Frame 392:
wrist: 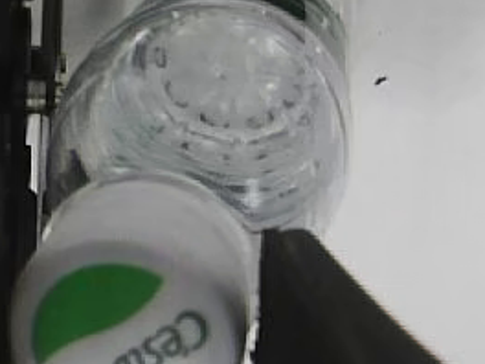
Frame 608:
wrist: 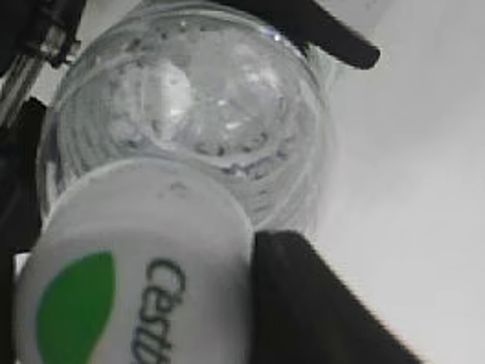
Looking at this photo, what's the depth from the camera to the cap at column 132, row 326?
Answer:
Its depth is about 11.1 centimeters.
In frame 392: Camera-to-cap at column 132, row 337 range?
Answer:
That's 11.4 centimeters.
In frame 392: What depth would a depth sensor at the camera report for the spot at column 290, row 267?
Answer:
10.7 centimeters from the camera.
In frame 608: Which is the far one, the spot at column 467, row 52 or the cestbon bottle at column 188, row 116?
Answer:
I think the spot at column 467, row 52.
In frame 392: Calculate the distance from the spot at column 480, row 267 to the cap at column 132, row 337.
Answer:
Approximately 20.3 centimeters.
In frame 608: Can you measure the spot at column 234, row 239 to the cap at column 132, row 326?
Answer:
I'd say 1.6 centimeters.
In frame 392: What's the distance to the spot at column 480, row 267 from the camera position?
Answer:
Estimated at 29.7 centimeters.
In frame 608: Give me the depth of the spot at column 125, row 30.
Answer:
Roughly 17.9 centimeters from the viewpoint.
